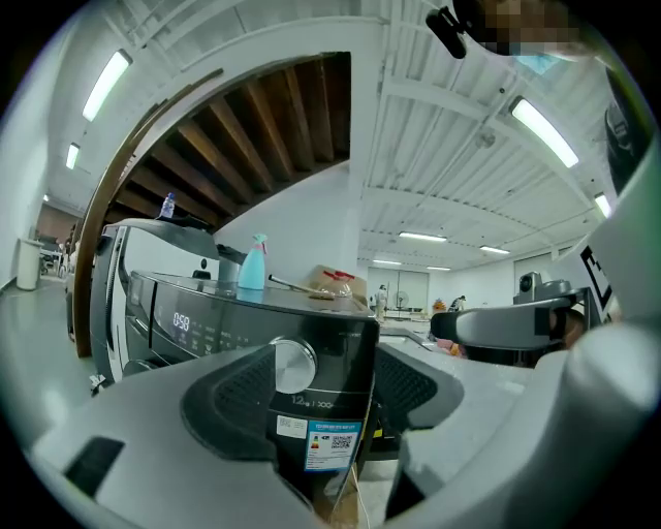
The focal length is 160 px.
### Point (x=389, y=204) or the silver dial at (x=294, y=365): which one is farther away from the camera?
point (x=389, y=204)

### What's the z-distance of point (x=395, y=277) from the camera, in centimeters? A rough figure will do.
547

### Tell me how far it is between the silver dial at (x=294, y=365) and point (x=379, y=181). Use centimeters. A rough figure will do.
270

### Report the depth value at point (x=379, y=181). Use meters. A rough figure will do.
2.27

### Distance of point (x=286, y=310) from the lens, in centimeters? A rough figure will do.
18

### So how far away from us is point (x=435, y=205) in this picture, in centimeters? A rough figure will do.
237

